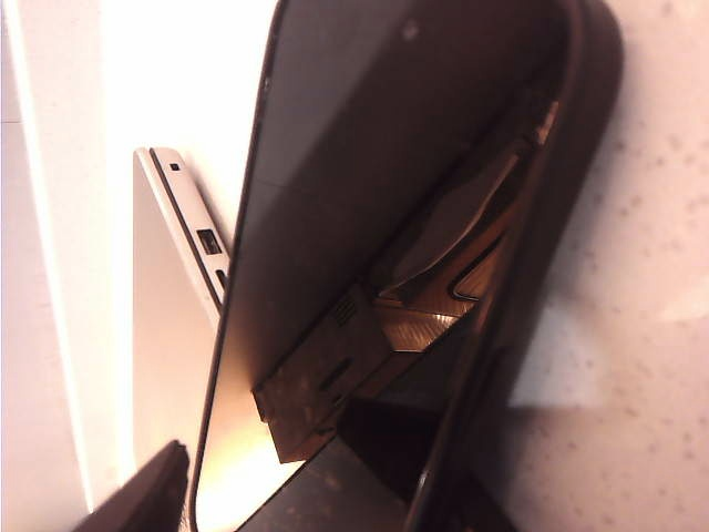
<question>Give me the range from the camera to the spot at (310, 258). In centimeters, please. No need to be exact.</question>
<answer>Approximately 11 centimeters</answer>
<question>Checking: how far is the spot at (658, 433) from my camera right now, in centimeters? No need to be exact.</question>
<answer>Approximately 6 centimeters</answer>
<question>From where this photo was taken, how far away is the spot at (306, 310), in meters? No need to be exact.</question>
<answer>Approximately 0.12 meters</answer>
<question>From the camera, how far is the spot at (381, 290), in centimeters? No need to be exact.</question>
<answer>Approximately 10 centimeters</answer>
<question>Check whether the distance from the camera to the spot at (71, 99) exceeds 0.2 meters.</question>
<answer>Yes</answer>
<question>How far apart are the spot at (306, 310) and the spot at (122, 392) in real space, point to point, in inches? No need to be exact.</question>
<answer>Approximately 17 inches</answer>
